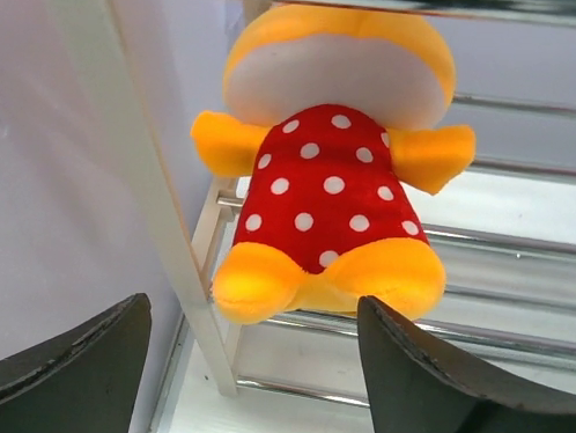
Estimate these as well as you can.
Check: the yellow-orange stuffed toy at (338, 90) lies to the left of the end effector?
Nope

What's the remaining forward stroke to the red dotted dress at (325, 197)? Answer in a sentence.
Measured along the approach axis, the fingertips are short of the red dotted dress at (325, 197) by 0.055 m.

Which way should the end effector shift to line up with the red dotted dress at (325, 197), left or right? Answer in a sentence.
To grasp the red dotted dress at (325, 197), the jaws have to slide right.

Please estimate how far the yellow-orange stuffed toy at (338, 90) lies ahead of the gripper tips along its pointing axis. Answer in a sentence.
In the gripper's forward direction, the gap from the tips to the yellow-orange stuffed toy at (338, 90) measures 0.106 m.

